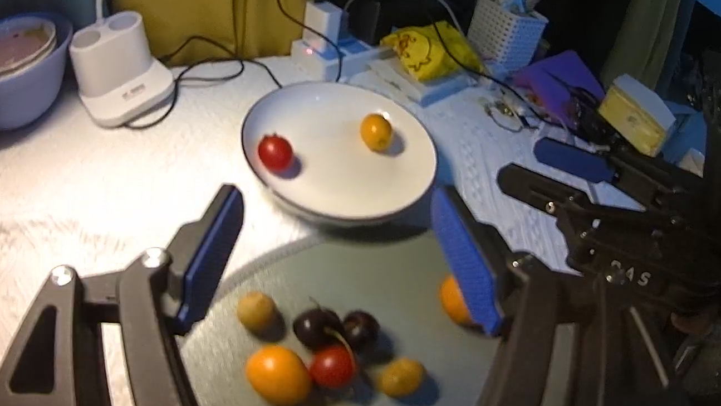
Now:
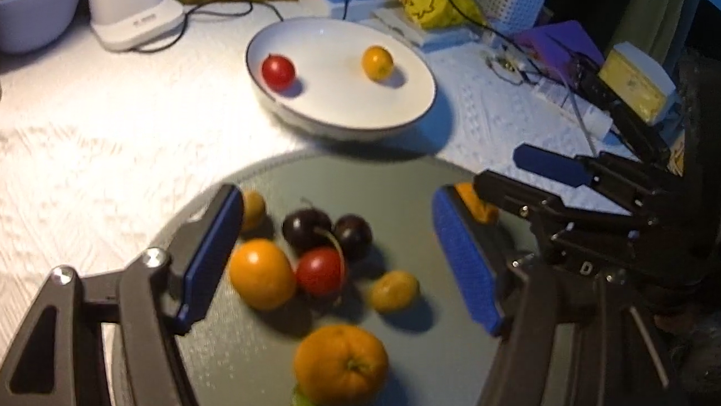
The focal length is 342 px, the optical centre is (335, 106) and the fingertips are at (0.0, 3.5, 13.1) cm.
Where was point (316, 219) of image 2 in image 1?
[325, 319]
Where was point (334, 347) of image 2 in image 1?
out of view
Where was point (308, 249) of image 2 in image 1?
[320, 347]
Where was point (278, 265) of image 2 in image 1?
[294, 369]
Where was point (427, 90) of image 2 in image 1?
[428, 161]
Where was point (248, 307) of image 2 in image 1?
[269, 404]
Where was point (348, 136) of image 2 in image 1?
[351, 223]
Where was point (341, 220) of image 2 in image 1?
[348, 316]
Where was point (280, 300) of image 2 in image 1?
[298, 399]
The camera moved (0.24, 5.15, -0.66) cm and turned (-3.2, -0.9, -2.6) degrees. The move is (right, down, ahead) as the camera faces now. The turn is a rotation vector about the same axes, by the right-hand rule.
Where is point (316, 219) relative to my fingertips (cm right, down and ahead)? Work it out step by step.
In image 1: (325, 319)
Lens distortion: too large to triangulate
Depth by eye ≈ 18.4 cm
Right of the camera ≈ -1.1 cm
Down from the camera ≈ 6.3 cm
From the fingertips = (right, down, depth) − fingertips = (-1.1, 6.3, 18.4) − (0.0, 3.5, 13.1) = (-1.1, 2.8, 5.3) cm
Between the fingers? no
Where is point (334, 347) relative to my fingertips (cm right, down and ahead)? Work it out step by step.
In image 1: out of view, so can't triangulate
Depth by eye ≈ 11.9 cm
Right of the camera ≈ -0.1 cm
Down from the camera ≈ 10.2 cm
From the fingertips = (right, down, depth) − fingertips = (-0.1, 10.2, 11.9) − (0.0, 3.5, 13.1) = (-0.1, 6.7, -1.2) cm
Between the fingers? no
